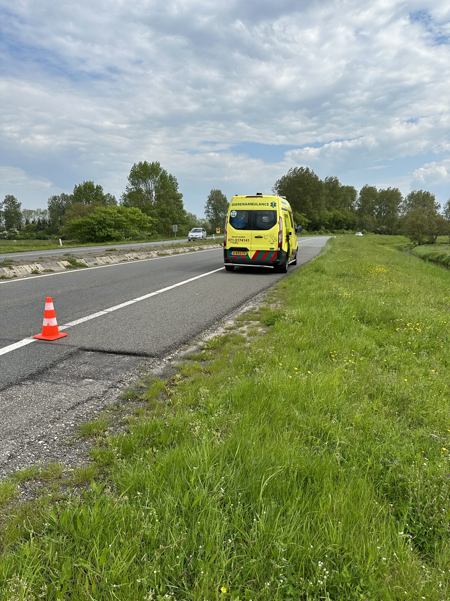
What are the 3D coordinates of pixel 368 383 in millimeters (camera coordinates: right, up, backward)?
(1538, -881, -3676)

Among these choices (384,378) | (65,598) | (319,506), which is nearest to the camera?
(65,598)

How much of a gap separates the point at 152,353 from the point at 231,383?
1483 mm

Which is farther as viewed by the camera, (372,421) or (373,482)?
(372,421)

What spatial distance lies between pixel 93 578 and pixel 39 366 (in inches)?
118

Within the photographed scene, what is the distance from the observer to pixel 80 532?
1.73m

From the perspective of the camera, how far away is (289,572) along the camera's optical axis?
1563mm

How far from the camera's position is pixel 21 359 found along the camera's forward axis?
4176 millimetres

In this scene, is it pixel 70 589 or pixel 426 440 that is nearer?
pixel 70 589

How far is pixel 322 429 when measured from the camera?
9.00 ft

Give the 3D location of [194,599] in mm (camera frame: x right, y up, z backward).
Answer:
(-131, -1267, -1461)

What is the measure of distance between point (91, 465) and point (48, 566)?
77 cm

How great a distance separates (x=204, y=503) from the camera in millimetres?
1917

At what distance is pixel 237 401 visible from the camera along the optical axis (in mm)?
3123

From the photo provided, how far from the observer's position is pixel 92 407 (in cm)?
319

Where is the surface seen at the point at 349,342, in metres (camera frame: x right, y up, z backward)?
(1.76, -0.59, -4.86)

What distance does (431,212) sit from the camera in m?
63.2

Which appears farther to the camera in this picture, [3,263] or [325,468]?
[3,263]

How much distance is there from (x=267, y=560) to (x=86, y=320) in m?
5.12

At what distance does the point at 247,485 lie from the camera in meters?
2.06

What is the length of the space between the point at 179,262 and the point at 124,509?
14.3 metres

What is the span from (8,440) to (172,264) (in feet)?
41.0

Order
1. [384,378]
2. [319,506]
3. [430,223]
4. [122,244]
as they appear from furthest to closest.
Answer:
[430,223] → [122,244] → [384,378] → [319,506]
